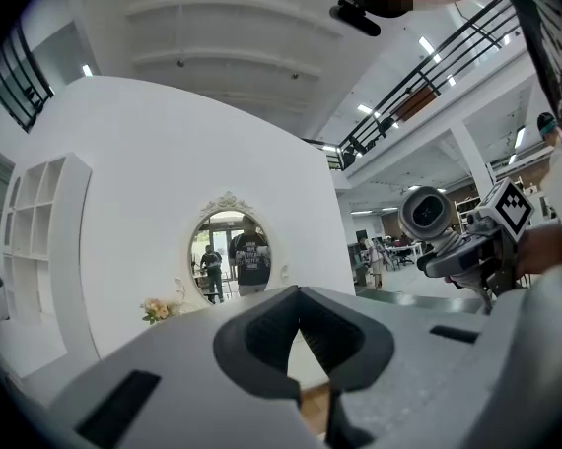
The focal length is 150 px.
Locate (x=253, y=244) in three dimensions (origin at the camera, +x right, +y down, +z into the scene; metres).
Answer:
(-0.158, 0.118, 0.863)

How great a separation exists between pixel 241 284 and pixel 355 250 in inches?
141.29

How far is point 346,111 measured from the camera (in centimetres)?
414.0

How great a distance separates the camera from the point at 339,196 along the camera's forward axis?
3.862 m

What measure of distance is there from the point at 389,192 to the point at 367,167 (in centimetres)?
193.9

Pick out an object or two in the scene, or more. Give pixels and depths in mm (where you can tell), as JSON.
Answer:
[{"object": "dryer", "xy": [425, 211], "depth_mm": 139}, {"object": "oval mirror", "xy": [229, 251]}]

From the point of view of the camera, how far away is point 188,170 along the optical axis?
0.793 m

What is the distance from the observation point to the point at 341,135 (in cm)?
485.6

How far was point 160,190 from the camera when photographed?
72.5cm

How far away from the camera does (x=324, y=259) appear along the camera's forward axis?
37.83 inches

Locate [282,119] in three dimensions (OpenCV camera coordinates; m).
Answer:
(-0.008, -3.717, 4.566)

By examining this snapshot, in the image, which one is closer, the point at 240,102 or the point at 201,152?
the point at 201,152

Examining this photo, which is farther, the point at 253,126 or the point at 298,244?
the point at 253,126

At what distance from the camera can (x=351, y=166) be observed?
313.7cm

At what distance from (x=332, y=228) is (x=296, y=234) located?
0.981 feet

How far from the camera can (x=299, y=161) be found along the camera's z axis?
1.065 m

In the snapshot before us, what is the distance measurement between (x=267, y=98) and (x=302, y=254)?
16.388 feet

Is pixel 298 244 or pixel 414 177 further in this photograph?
pixel 414 177
